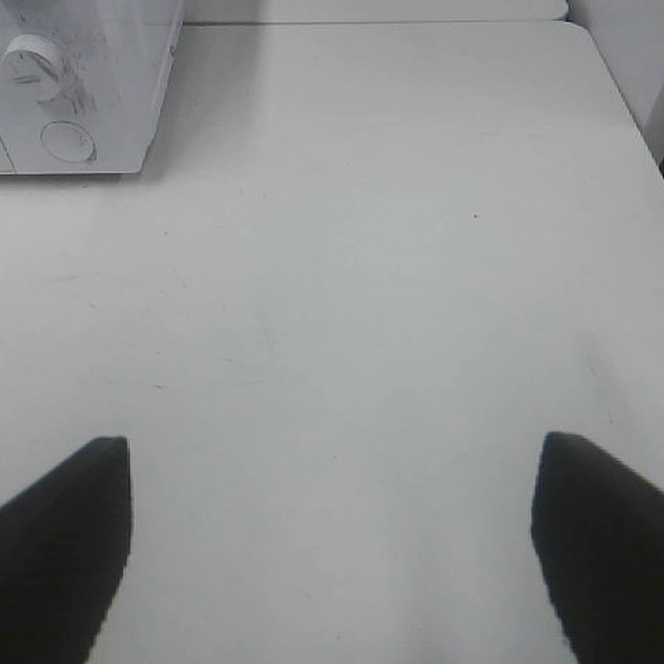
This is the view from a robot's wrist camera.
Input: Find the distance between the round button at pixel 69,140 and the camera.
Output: I'd say 491 mm.
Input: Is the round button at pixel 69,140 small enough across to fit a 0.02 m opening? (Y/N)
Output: N
